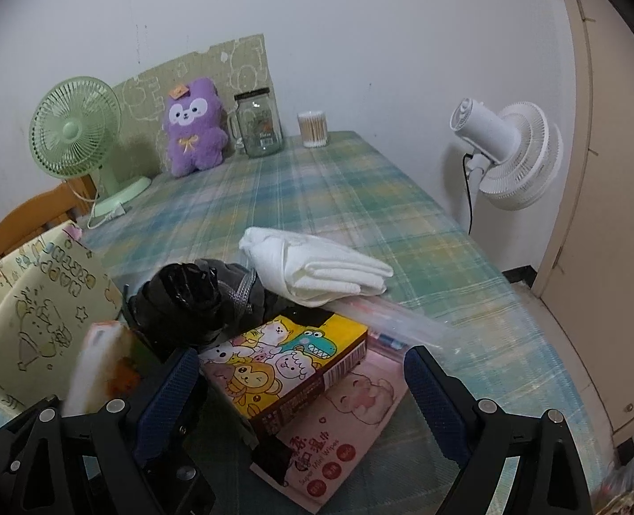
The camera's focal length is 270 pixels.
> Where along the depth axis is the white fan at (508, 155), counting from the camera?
~19.0in.
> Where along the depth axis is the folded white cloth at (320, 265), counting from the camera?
~5.2in.
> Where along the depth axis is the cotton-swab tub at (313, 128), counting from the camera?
~19.9in.
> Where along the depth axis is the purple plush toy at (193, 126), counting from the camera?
~19.0in.
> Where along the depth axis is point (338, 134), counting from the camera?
~23.4in.
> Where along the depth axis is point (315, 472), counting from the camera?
~3.7in.
